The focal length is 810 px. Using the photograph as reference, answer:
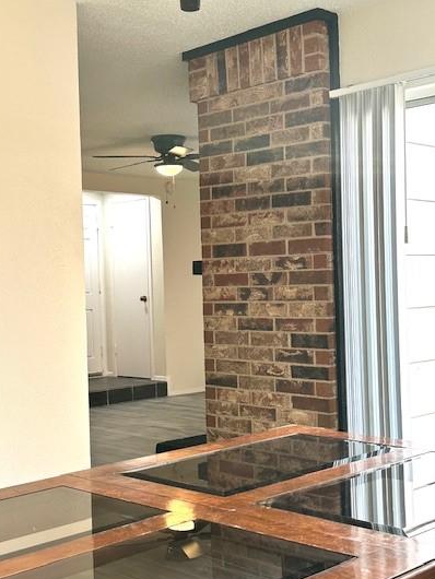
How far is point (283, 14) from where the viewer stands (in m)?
4.07

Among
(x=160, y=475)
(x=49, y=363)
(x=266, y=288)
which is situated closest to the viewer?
(x=160, y=475)

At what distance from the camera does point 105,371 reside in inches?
410

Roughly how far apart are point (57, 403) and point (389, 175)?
6.26ft

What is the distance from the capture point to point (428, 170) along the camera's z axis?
14.2ft

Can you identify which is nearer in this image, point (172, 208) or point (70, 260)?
point (70, 260)

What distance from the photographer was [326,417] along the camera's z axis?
13.5 ft

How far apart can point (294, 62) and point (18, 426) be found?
7.46 ft

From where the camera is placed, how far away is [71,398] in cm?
368

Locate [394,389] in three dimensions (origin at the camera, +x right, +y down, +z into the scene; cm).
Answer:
(86, 49, 395)

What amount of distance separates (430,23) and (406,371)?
1.65 meters

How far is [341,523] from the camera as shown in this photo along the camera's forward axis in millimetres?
1432

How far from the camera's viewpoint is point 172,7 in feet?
12.6

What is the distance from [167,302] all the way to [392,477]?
25.2 feet

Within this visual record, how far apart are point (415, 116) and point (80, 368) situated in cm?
213

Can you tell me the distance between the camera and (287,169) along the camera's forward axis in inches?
166

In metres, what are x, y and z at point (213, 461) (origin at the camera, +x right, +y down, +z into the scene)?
(-0.01, 0.43, 2.00)

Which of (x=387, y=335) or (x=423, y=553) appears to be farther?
(x=387, y=335)

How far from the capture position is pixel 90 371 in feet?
33.6

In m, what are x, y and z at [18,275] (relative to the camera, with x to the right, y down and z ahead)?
(-0.86, -0.06, 3.49)

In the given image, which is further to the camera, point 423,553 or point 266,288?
point 266,288

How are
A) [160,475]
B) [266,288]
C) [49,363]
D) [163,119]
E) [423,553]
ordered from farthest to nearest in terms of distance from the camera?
[163,119]
[266,288]
[49,363]
[160,475]
[423,553]

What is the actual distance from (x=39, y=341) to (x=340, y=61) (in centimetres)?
205
